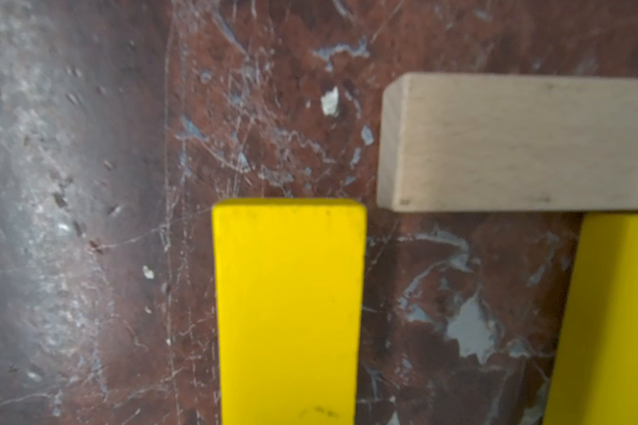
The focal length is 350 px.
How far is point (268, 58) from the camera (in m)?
0.088
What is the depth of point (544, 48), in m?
0.093
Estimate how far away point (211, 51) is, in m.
0.087
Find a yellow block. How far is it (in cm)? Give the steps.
Pixel: (288, 314)
Edges: (220, 384), (356, 384)
Size in pixels = 356 - 220 = 136 px
Physical size ≈ 2.9 cm
Depth = focal length * physical size / size in pixels = 350 * 2.9 / 136 = 7.5 cm
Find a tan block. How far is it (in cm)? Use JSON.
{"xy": [562, 145], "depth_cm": 8.4}
